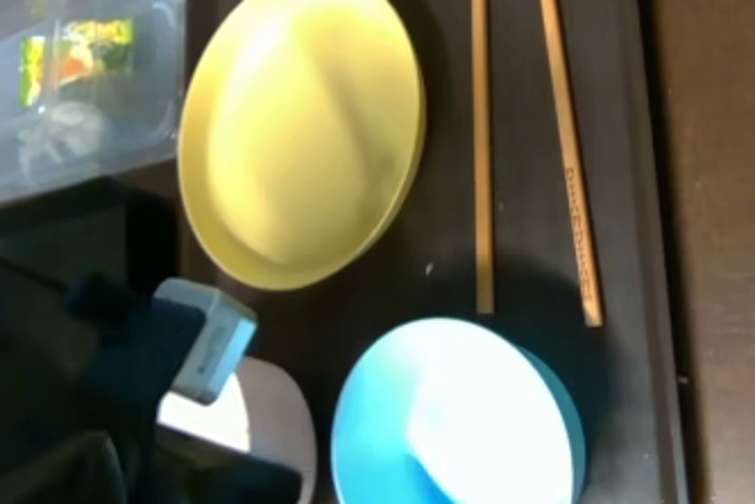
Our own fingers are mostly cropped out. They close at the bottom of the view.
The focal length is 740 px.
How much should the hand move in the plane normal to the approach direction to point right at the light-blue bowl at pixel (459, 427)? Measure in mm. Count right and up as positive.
8, -168
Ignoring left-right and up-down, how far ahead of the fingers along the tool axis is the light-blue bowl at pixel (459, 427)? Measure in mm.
213
